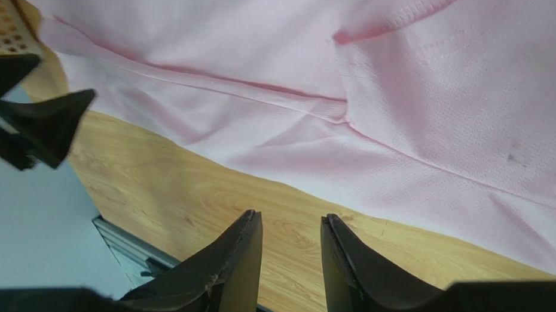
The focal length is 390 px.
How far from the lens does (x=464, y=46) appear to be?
0.173 metres

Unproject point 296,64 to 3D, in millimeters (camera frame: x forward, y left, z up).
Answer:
(243, -12, 57)

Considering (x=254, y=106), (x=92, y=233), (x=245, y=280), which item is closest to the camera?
(x=245, y=280)

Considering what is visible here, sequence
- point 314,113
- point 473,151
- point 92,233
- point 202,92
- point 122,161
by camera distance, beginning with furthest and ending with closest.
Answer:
point 92,233 → point 122,161 → point 202,92 → point 314,113 → point 473,151

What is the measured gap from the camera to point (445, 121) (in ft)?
0.650

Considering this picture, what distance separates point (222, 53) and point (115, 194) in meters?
0.443

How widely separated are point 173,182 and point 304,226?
0.197 meters

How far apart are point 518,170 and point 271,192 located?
0.657 feet

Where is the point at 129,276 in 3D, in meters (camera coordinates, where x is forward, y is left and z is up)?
(0.895, 0.345, -0.281)

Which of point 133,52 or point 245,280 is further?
point 133,52

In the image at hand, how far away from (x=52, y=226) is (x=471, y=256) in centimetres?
80.9

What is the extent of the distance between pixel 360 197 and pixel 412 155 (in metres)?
0.059

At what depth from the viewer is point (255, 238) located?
116 millimetres

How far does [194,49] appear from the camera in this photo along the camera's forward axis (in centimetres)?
30.1

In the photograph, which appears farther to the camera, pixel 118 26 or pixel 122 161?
pixel 122 161

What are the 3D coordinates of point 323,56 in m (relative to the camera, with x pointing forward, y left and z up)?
(0.227, -0.027, 0.058)

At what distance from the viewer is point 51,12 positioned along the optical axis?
423mm

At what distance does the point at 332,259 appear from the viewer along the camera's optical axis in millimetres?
95

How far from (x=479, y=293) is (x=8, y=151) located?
1.256 feet

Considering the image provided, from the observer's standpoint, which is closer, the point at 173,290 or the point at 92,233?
the point at 173,290

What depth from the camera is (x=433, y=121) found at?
0.666 ft

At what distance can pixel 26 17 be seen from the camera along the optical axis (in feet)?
1.551

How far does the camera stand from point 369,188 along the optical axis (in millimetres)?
260
